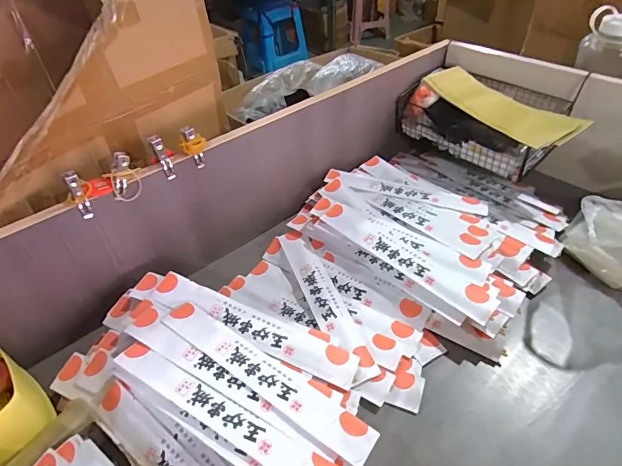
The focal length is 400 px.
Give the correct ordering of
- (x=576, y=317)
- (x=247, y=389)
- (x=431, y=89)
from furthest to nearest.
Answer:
(x=431, y=89) → (x=576, y=317) → (x=247, y=389)

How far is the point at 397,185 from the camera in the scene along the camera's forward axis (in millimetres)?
712

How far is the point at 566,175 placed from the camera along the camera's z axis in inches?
30.25

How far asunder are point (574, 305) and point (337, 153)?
0.44 metres

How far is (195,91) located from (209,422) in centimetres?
53.3

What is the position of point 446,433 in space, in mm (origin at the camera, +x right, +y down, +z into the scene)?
(155, 229, 458)

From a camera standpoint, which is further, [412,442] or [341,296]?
[341,296]

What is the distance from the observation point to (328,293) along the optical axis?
0.58 m

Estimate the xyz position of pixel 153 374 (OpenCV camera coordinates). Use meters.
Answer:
(-0.174, 0.156, 0.441)

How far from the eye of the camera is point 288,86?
3.203 feet

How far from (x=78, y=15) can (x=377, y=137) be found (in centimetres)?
61.8

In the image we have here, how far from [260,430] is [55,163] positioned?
432mm

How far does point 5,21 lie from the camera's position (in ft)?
2.33

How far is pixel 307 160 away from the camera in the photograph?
27.26 inches

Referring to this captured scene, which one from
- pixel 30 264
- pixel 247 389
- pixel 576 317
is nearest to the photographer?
pixel 247 389

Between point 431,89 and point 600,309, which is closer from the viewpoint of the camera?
point 600,309

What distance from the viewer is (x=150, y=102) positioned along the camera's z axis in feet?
2.03

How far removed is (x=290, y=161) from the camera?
2.191 feet

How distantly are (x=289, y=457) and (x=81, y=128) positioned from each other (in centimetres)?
49.4

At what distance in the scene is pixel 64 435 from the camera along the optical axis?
407mm

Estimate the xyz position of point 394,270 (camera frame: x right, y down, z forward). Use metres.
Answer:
(0.120, 0.053, 0.571)

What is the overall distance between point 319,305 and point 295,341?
0.08 metres

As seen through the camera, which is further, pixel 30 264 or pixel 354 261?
pixel 354 261
